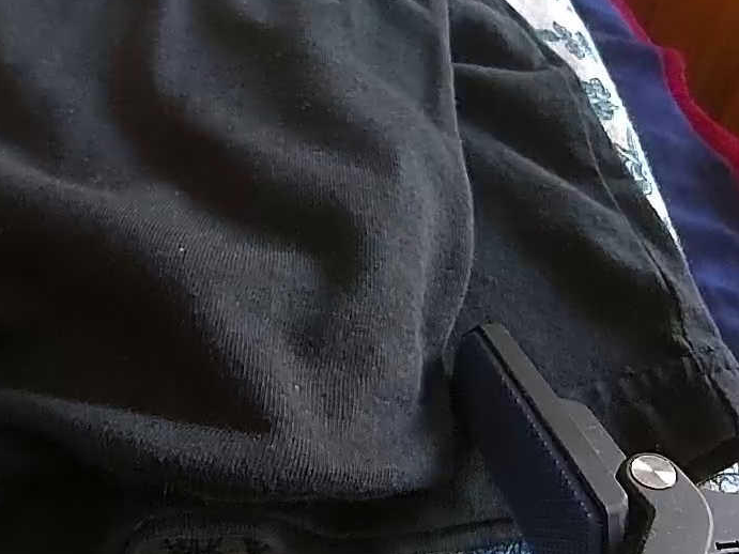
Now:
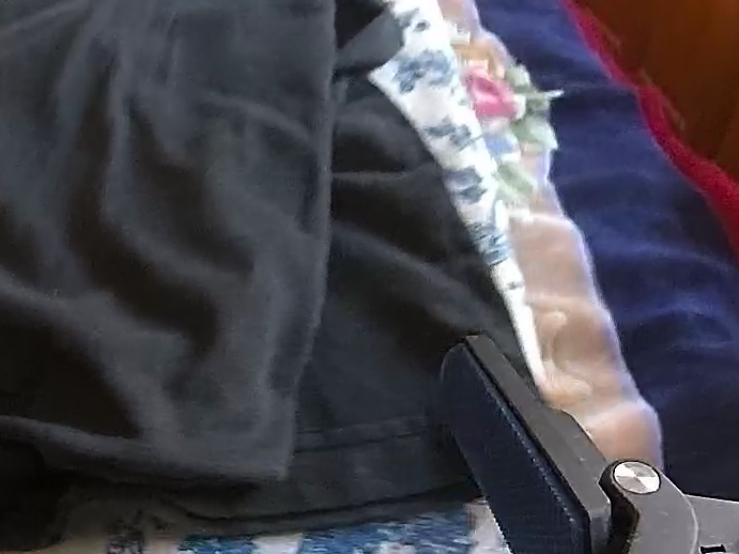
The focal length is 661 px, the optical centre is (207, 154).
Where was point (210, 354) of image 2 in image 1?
[353, 286]
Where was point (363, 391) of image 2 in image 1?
[525, 348]
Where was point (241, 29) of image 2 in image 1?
out of view
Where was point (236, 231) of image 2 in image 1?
[361, 113]
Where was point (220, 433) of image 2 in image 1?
[377, 414]
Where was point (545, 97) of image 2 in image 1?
hidden
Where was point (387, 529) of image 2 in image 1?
hidden
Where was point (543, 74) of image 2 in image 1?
hidden
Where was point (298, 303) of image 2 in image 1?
[452, 219]
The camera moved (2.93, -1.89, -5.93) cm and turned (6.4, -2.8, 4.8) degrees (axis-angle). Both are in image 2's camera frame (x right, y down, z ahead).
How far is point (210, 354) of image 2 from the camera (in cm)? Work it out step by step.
Match in image 1: (353, 286)
Lens distortion: small
Corrected for the turn = (353, 286) rotated by (-6.4, 2.8, -4.8) degrees = (406, 352)
Shift in x = 406 − 210 = 196 px
Pixels from centre = 406 − 207 = 199 px
Depth = (focal length × move right − pixels from centre × move ahead) ÷ shift = (661 × 2.93 − 199 × (-5.93)) ÷ 196 = (1936.73 − (-1180.07)) ÷ 196 = 3116.8 ÷ 196 = 15.9 cm
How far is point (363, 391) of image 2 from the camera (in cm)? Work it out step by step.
Match in image 1: (525, 348)
Lens distortion: too large to triangulate
Estimated depth ≈ 16.6 cm
